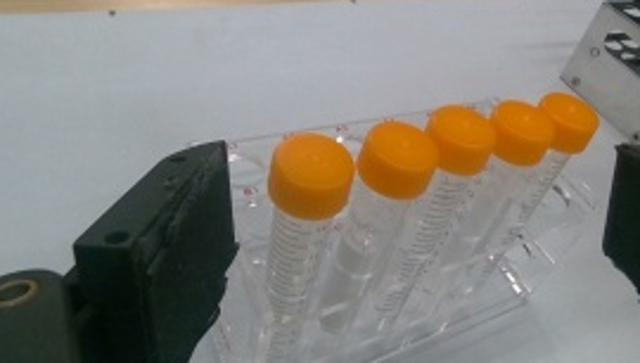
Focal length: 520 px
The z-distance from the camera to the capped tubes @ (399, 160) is 133 mm.
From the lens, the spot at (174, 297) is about 74 mm away.
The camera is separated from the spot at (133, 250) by 66 mm.
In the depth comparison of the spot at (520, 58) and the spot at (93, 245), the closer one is the spot at (93, 245).
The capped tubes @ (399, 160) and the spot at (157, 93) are 229 mm apart.
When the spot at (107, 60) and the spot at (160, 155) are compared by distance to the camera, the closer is the spot at (160, 155).
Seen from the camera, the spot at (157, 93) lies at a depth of 323 mm.
